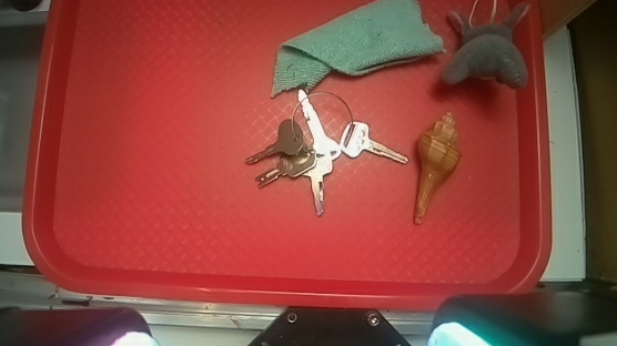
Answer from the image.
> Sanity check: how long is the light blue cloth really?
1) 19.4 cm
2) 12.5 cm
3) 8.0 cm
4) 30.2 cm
2
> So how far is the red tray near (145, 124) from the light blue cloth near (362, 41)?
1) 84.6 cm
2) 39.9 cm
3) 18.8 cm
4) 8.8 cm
3
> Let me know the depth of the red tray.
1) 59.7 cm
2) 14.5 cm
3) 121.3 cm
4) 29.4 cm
4
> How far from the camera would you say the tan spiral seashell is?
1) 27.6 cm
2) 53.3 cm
1
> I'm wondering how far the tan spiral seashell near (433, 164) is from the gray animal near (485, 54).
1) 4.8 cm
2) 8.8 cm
2
